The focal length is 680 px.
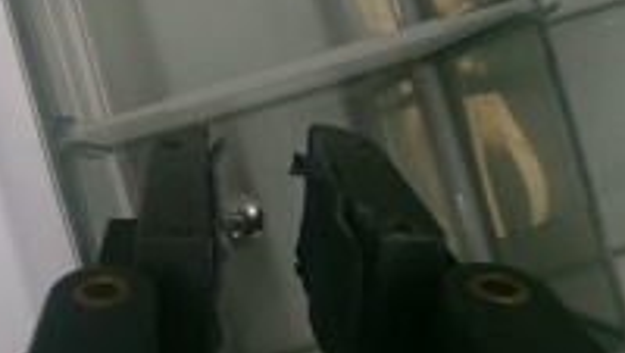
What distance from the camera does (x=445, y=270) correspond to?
73mm

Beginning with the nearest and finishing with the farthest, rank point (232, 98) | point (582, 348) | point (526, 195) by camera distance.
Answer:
point (582, 348), point (232, 98), point (526, 195)

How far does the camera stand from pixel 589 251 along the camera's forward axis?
10.0 centimetres

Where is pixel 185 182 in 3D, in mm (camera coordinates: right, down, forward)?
(-15, 1, 79)

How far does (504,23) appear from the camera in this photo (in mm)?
99

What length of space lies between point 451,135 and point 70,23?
0.075 meters

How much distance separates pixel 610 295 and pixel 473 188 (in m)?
0.038

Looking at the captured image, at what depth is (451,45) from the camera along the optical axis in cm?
11.9

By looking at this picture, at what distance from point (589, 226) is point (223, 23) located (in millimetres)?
70

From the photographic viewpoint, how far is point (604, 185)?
0.141 meters

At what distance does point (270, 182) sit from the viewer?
12.9 cm

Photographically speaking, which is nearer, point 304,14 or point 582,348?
point 582,348

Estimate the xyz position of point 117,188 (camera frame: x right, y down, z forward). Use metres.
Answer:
(-0.037, 0.002, 0.125)

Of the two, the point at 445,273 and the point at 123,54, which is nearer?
the point at 445,273

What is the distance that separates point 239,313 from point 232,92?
0.181ft

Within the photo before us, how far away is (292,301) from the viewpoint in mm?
131

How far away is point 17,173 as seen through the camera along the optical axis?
0.121 meters

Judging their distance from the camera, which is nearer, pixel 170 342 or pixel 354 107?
pixel 170 342

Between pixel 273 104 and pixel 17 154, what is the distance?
0.162 ft

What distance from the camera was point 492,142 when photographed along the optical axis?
121 millimetres

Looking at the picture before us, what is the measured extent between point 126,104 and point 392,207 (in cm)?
6.7

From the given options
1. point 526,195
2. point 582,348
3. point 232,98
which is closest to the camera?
point 582,348

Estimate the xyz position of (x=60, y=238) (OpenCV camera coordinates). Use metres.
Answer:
(-0.047, 0.012, 0.123)
